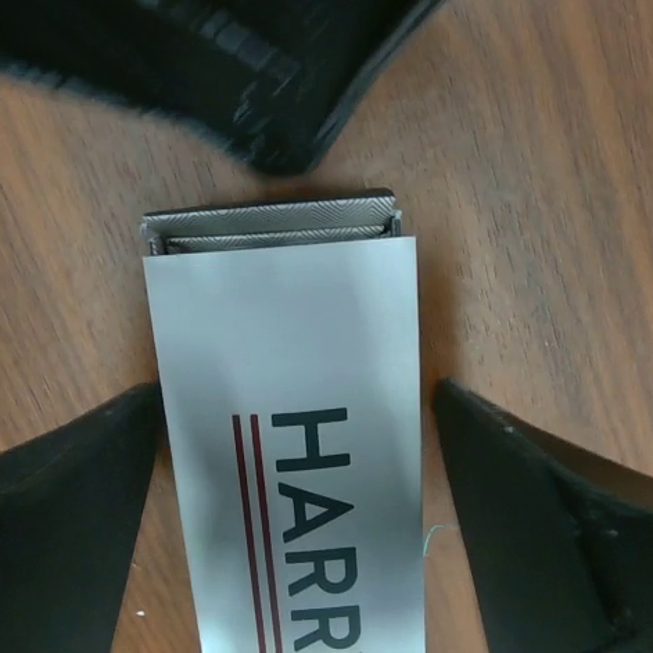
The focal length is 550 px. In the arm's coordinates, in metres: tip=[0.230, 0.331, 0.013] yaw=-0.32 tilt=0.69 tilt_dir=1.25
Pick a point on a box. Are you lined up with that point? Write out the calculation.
Box: at (283, 302)
Spot straight below the gripper: (297, 394)
Offset right in the image ≈ -0.002 m
Offset up in the image ≈ 0.030 m
Image right, in the arm's axes = (cos(yaw), sin(yaw)) = (cos(-0.32), sin(-0.32)) = (0.949, -0.315)
Image up, in the arm's axes = (-sin(yaw), cos(yaw)) = (0.315, 0.949)
Move = offset right · image right + offset up · image up = -0.002 · (0.949, -0.315) + 0.030 · (0.315, 0.949) = (0.008, 0.029) m
New position = tip + move = (0.230, 0.331) + (0.008, 0.029) = (0.238, 0.360) m
Length of the move = √(0.008² + 0.029²) = 0.030 m
Lined up (within 0.02 m)? 0.030 ≥ 0.02, so no
